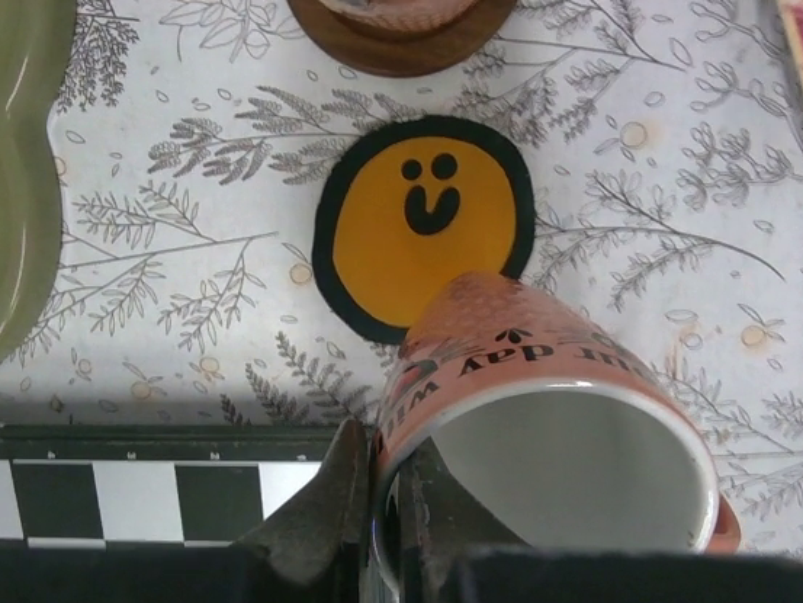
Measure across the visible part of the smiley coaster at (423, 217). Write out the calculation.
Real size ≈ 9.0 cm
Edge pixels: (315, 276), (522, 161)
Size in pixels = √((522 - 315)² + (276 - 161)²) = 237 px
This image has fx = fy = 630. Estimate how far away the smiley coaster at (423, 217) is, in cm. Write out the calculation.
Distance from the camera = focal length · real size / size in pixels = 630 · 9.0 / 237 = 23.9 cm
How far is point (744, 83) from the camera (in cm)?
21.8
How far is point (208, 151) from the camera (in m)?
0.242
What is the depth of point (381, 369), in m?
0.257
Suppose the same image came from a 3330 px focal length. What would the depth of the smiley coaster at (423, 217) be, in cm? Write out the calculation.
Distance from the camera = focal length · real size / size in pixels = 3330 · 9.0 / 237 = 126.5 cm
